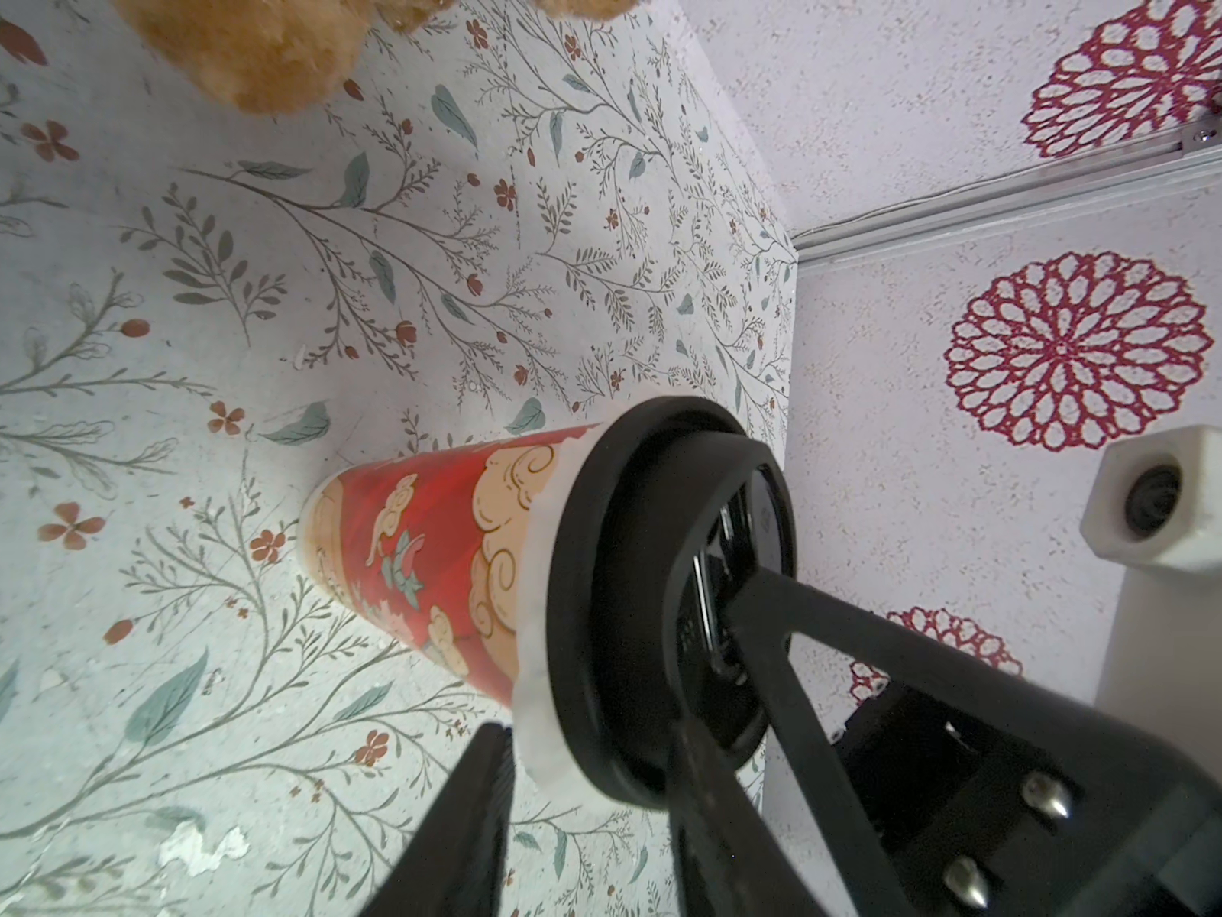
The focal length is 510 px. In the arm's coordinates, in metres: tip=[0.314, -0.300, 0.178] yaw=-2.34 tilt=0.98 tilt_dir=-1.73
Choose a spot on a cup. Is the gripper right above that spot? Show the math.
Cup: at (419, 555)
Spot straight below the gripper: (265, 598)
Error right in the picture ≈ 0.007 m
Error up in the picture ≈ 0.025 m
Picture right, in the arm's axes = (cos(yaw), sin(yaw)) = (cos(-2.34), sin(-2.34)) = (-0.696, -0.718)
Picture up, in the arm's axes = (-sin(yaw), cos(yaw)) = (0.718, -0.696)
Move = error right × picture right + error up × picture up = 0.007 × (-0.696, -0.718) + 0.025 × (0.718, -0.696) = (0.013, -0.022) m
Target = tip + move = (0.314, -0.300) + (0.013, -0.022) = (0.327, -0.322) m
Length of the move = √(0.013² + (-0.022)²) = 0.026 m
Lined up (within 0.02 m)? 0.026 ≥ 0.02, so no
